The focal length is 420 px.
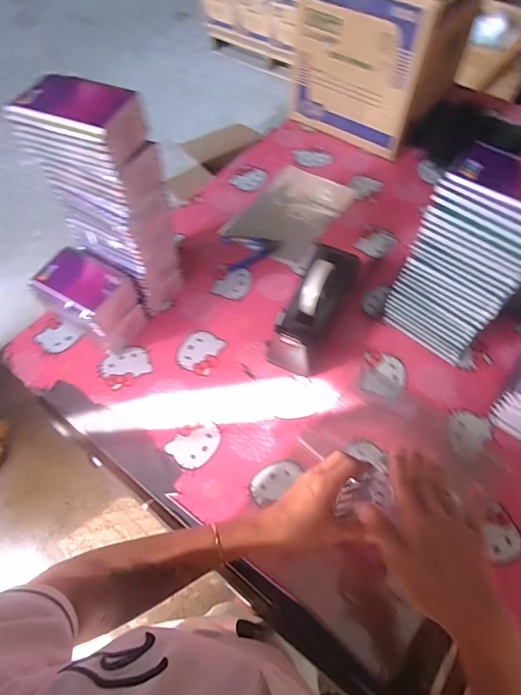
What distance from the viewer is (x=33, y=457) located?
148.8cm

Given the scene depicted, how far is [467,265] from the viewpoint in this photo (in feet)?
1.791

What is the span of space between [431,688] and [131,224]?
0.681 meters

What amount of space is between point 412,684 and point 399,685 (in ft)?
0.052

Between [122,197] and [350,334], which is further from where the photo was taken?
[350,334]

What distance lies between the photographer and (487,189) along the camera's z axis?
18.64 inches

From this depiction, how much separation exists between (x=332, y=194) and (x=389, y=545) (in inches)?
28.35

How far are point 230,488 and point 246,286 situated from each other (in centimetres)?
36.5

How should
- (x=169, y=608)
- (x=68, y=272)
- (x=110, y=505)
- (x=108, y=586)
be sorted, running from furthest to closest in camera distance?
(x=110, y=505), (x=169, y=608), (x=68, y=272), (x=108, y=586)

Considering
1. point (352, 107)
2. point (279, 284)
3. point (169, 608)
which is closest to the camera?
point (279, 284)

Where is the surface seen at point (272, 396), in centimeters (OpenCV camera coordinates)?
(1.9, 7.7, 65.2)

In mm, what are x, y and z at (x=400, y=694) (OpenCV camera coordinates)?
(159, 395, 467)

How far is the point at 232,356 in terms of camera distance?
0.695m

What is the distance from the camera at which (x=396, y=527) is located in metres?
0.370

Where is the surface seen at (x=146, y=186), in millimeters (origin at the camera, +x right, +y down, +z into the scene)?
(-154, -218, 565)

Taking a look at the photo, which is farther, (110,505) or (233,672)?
(110,505)

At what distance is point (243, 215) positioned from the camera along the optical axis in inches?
34.50

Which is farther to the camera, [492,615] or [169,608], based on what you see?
[169,608]

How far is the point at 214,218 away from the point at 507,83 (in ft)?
6.395

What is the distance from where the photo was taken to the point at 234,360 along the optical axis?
690 millimetres

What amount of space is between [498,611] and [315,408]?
1.162 ft

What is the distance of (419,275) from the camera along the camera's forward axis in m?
0.610

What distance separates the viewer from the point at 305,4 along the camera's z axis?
812 millimetres
